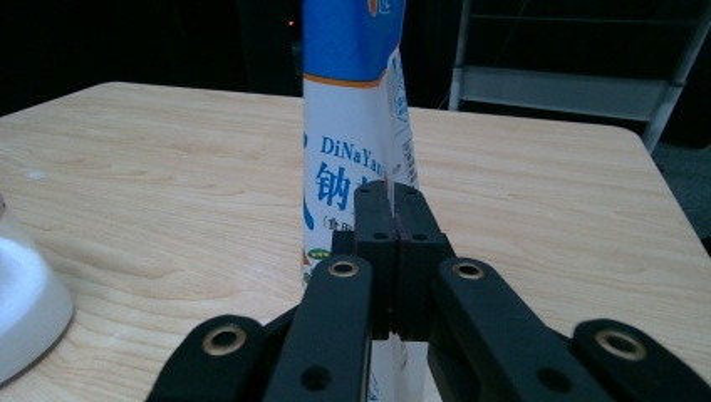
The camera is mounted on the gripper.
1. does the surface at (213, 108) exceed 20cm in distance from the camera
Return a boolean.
true
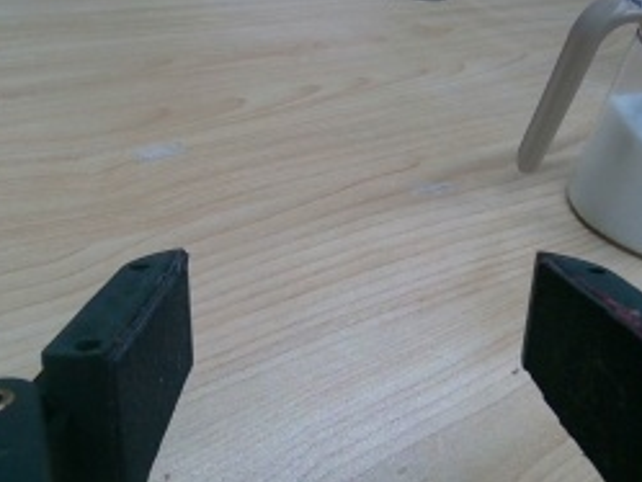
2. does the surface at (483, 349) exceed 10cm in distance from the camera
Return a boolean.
true
